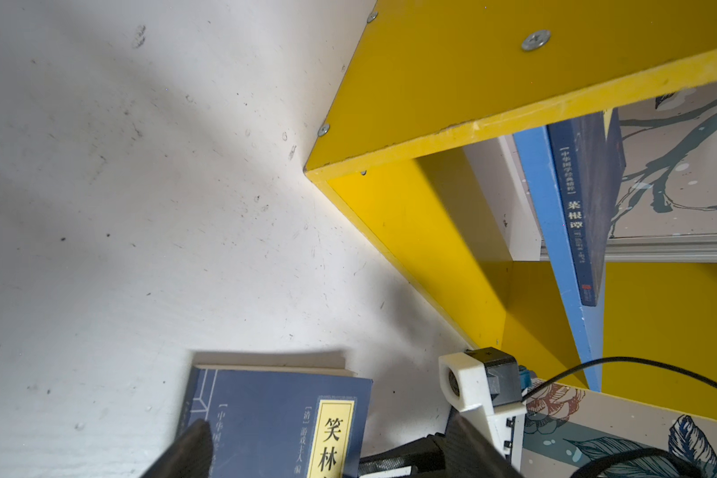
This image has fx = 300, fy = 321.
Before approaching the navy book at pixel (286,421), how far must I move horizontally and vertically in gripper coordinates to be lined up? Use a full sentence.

It's 25 mm to the left and 86 mm down in the gripper's frame.

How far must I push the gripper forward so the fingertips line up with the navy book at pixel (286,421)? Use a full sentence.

The axial distance from the jaws to the navy book at pixel (286,421) is 69 mm.

